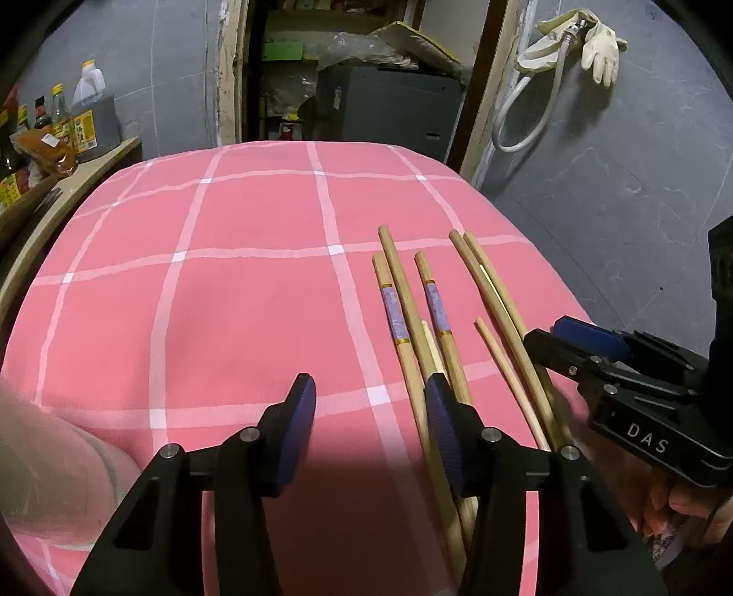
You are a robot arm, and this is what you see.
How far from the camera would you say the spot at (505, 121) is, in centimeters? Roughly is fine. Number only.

63

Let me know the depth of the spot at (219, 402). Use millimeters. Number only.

108

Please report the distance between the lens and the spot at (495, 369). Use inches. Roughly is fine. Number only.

6

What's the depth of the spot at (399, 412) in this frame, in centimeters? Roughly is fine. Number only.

12

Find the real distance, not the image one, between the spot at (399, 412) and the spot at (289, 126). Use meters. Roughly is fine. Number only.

1.68

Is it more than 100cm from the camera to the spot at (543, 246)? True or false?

False

